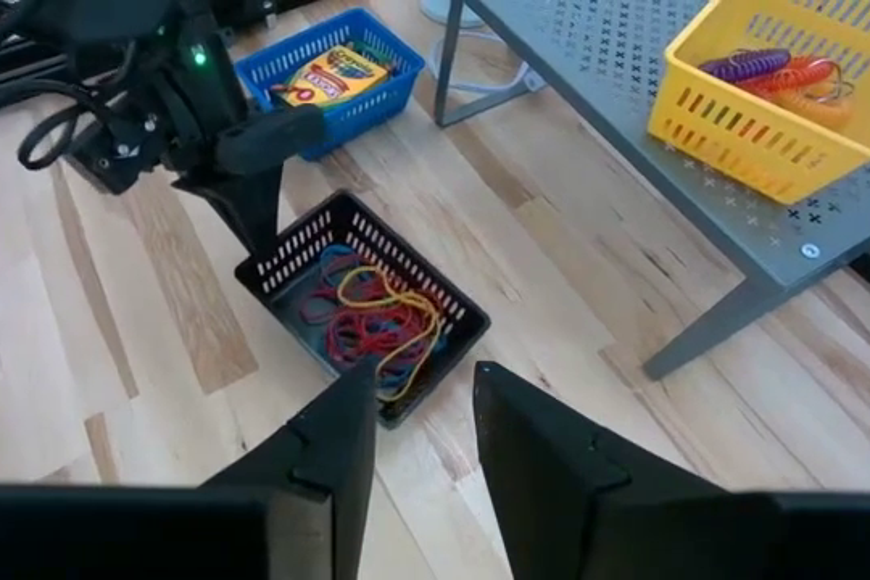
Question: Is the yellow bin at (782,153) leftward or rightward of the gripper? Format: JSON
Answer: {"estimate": "right"}

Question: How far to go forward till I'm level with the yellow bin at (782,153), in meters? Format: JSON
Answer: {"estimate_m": 0.181}

